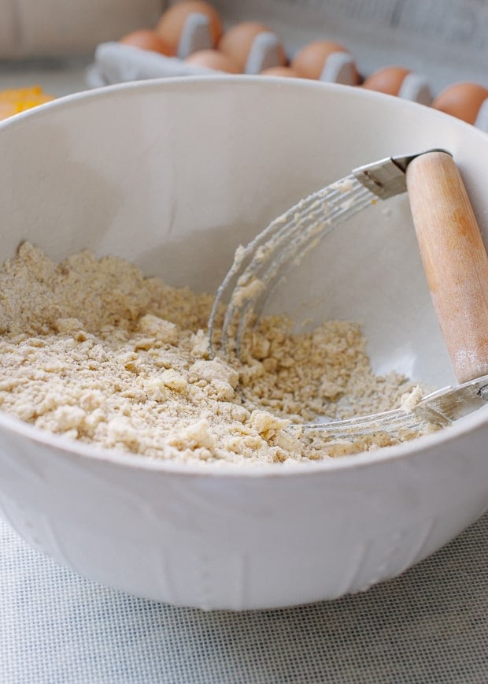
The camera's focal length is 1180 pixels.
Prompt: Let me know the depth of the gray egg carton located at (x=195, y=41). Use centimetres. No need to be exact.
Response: around 82 centimetres

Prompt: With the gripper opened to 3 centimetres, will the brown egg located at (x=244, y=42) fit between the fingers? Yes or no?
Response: no

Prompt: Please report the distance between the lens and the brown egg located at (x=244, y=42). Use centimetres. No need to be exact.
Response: around 82 centimetres

